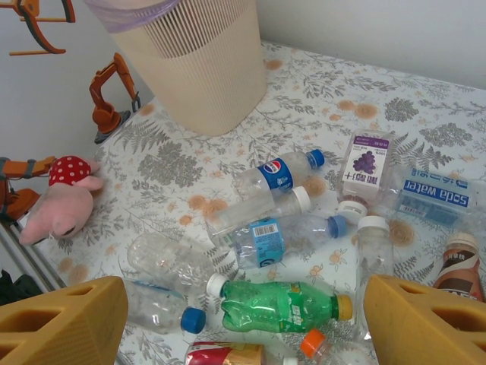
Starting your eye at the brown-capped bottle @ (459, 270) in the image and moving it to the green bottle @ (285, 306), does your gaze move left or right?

Left

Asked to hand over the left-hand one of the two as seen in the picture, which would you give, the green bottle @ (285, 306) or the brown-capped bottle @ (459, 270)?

The green bottle

